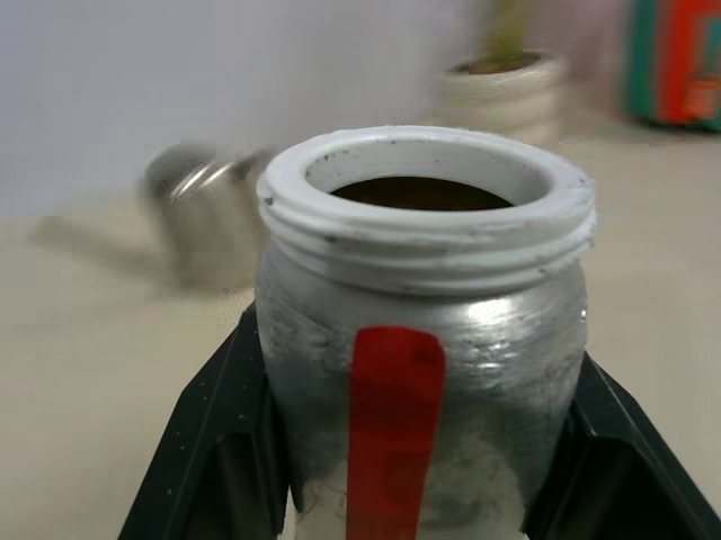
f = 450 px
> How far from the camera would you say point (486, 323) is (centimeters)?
approximately 5.3 centimeters
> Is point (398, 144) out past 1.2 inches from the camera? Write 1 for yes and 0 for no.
1
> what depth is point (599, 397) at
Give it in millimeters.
approximately 63 millimeters
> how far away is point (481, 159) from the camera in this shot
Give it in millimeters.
approximately 69 millimeters
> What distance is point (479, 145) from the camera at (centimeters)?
approximately 6.9 centimeters
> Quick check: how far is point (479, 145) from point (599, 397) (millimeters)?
approximately 41 millimeters
